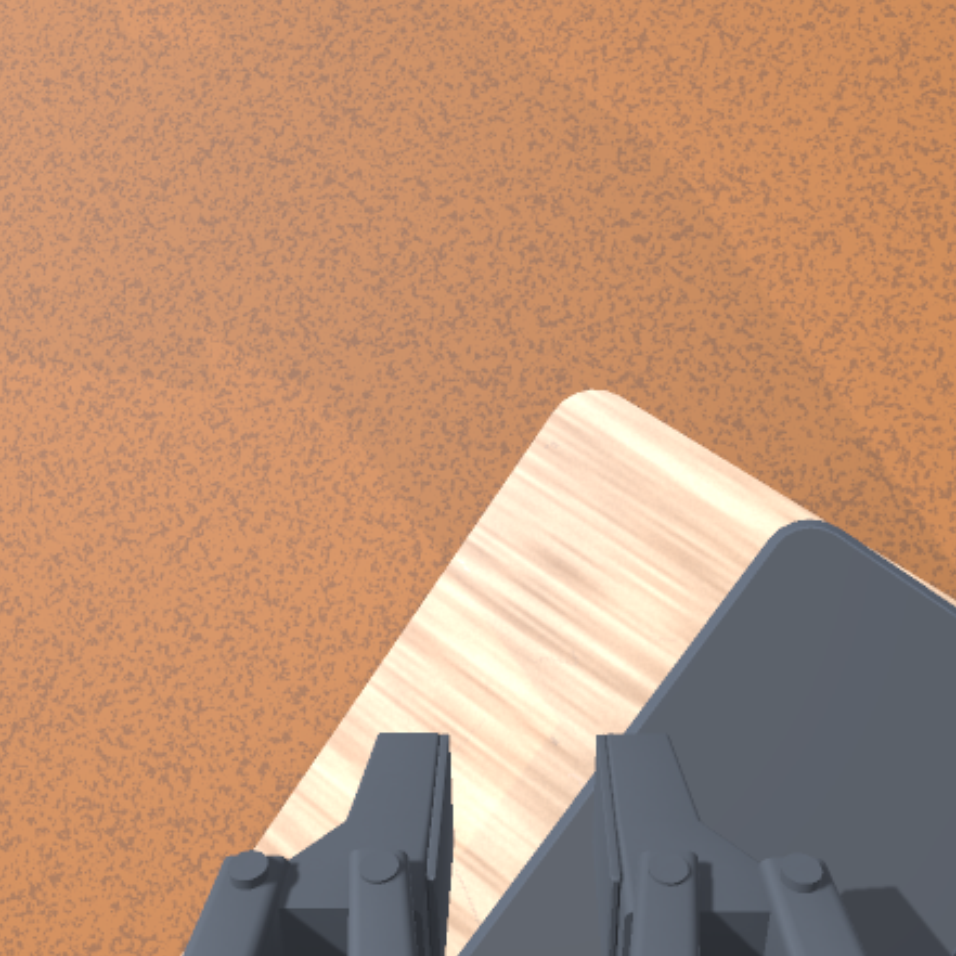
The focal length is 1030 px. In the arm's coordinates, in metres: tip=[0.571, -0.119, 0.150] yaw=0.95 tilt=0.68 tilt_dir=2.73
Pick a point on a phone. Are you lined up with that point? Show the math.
Phone: pixel (779, 761)
Going straight down, the gripper lands at: (573, 764)
Gap right in the image ≈ 0.040 m
Gap up in the image ≈ 0.001 m
Image right, in the arm's axes = (cos(yaw), sin(yaw)) = (cos(0.95), sin(0.95)) = (0.582, 0.813)
Image up, in the arm's axes = (-sin(yaw), cos(yaw)) = (-0.813, 0.582)
Move = gap right × image right + gap up × image up = 0.040 × (0.582, 0.813) + 0.001 × (-0.813, 0.582) = (0.022, 0.033) m
New position = tip + move = (0.571, -0.119) + (0.022, 0.033) = (0.593, -0.086) m
Distance to move = √(0.022² + 0.033²) = 0.040 m
Lined up (within 0.02 m)? 0.040 ≥ 0.02, so no
